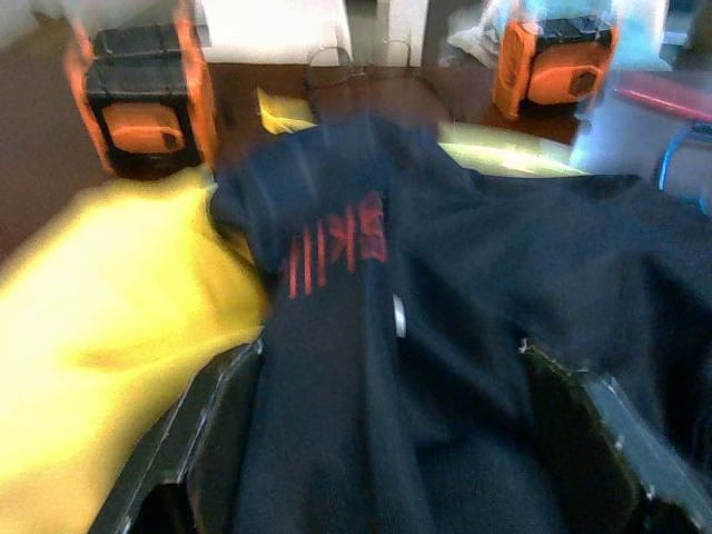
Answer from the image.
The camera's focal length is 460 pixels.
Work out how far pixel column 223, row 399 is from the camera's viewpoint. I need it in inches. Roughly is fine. Seen from the camera, pixel column 223, row 399 lies at a depth of 3 inches.
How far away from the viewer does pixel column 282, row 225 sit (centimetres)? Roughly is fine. Relative to the camera, pixel column 282, row 225 sits at a depth of 15 centimetres.
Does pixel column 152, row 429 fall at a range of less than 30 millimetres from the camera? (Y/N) N.
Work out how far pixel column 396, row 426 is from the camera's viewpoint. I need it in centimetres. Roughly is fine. From the lens, pixel column 396, row 426 is about 9 centimetres away.
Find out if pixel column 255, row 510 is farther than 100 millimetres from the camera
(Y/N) N.
